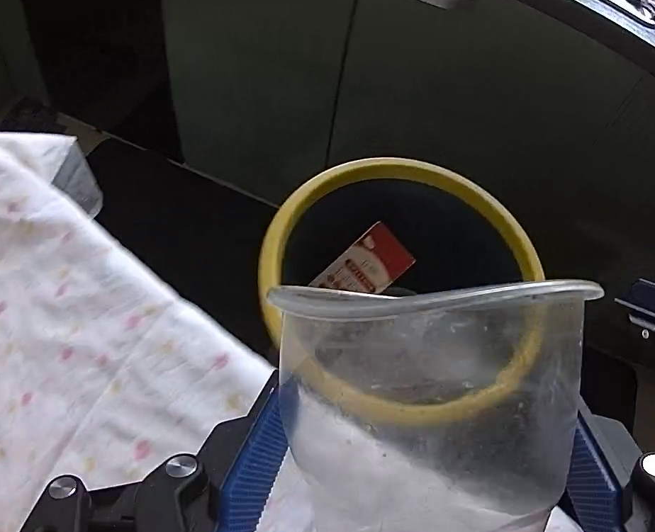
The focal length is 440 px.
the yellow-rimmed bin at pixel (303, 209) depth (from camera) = 0.361 m
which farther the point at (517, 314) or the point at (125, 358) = The point at (125, 358)
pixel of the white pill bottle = Not in this picture
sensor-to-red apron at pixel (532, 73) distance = No red apron in this image
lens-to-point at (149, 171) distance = 1.152 m
